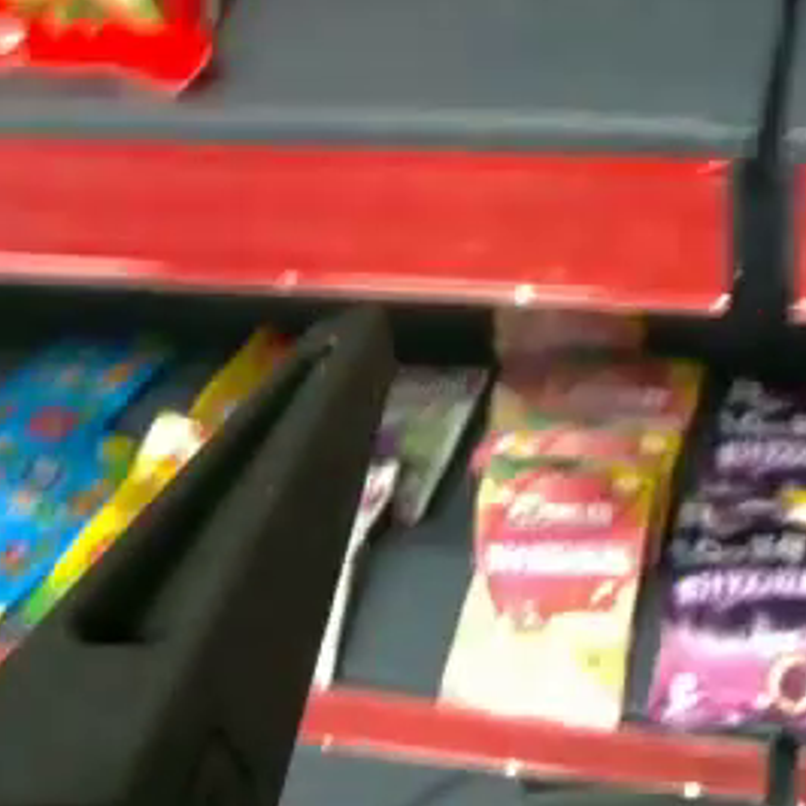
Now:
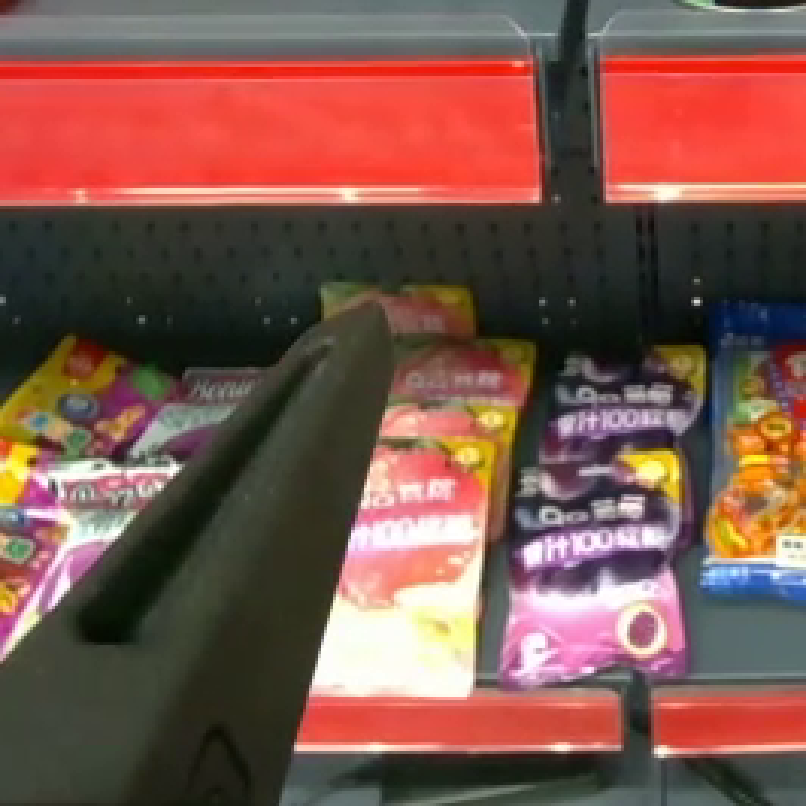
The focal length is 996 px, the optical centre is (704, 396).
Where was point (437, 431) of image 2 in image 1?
[599, 452]
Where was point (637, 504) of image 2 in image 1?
[797, 547]
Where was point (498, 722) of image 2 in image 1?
[642, 760]
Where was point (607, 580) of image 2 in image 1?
[761, 626]
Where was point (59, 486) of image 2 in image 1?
hidden
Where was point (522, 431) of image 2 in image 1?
[684, 458]
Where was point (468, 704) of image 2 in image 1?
[613, 738]
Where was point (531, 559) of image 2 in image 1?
[685, 595]
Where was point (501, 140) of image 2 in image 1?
[686, 245]
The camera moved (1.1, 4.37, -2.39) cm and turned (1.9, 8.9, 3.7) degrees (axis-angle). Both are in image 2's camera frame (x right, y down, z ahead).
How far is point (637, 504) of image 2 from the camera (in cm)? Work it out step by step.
Match in image 1: (797, 547)
Lens distortion: small
With the camera's turn undone = (797, 547) rotated by (-1.9, -8.9, -3.7) degrees = (653, 579)
Shift in y = 579 - 504 = 75 px
Pixels from centre = 579 - 396 = 183 px
Depth = (focal length * move down - pixels from centre * move ahead) / shift = (996 * 4.37 - 183 * (-2.39)) / 75 = (4352.52 - (-437.37)) / 75 = 4789.89 / 75 = 63.9 cm
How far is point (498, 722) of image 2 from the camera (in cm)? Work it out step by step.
Match in image 1: (642, 760)
Lens distortion: small
With the camera's turn undone = (642, 760) rotated by (-1.9, -8.9, -3.7) degrees = (508, 814)
Shift in y = 814 - 722 = 92 px
Pixels from centre = 814 - 396 = 418 px
Depth = (focal length * move down - pixels from centre * move ahead) / shift = (996 * 4.37 - 418 * (-2.39)) / 92 = (4352.52 - (-999.02)) / 92 = 5351.54 / 92 = 58.2 cm
